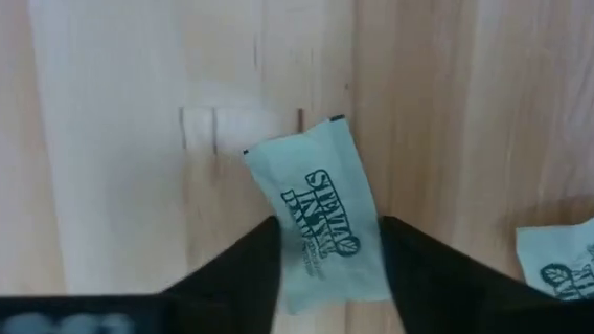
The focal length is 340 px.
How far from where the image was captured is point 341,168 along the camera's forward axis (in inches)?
3.58

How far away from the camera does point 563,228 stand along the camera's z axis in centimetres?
8.8

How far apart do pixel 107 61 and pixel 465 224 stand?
108 mm

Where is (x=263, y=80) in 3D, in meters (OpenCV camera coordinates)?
(-0.009, -0.023, 0.090)

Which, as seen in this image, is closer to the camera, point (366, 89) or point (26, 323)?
point (26, 323)

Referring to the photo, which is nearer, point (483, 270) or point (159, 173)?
point (483, 270)

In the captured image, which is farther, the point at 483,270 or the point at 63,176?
the point at 63,176

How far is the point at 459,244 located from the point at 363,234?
27 millimetres

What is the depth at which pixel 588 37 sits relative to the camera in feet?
0.269

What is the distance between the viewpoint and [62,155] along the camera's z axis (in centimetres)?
9.9

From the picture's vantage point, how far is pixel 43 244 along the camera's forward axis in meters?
0.105

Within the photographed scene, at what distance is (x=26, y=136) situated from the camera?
0.326 ft

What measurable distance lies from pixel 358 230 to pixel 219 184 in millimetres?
41

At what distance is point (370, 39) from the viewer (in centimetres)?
8.7

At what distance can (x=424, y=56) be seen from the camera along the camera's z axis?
3.40 inches

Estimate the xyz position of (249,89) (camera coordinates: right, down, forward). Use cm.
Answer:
(-1.3, -2.1, 9.1)

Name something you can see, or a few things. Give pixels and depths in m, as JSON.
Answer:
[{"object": "green-and-white Stevia packet", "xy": [318, 217], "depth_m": 0.094}]

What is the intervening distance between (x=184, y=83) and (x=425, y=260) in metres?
0.076
